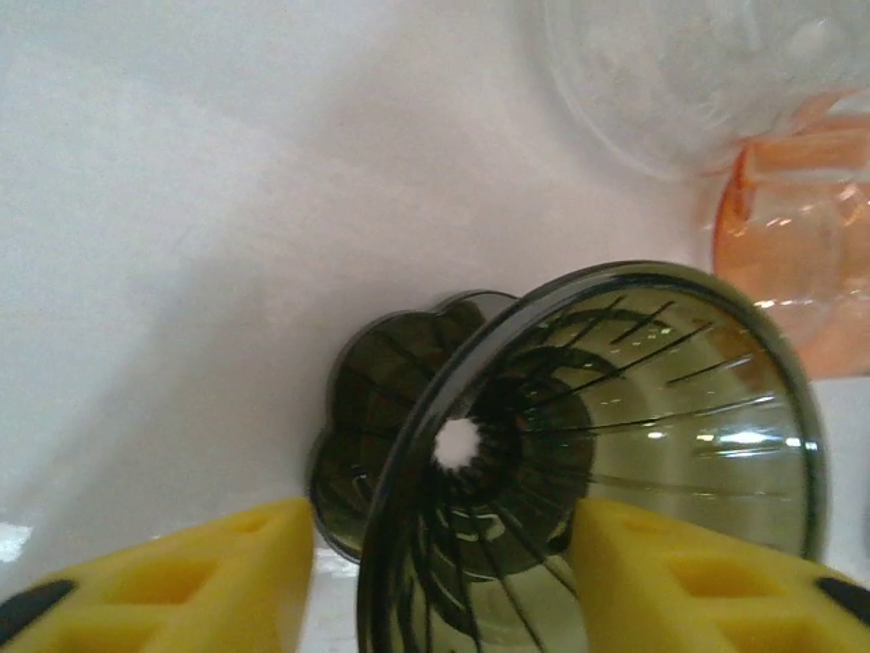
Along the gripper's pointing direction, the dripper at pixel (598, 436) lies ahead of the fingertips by 5 centimetres.
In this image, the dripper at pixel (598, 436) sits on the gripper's right.
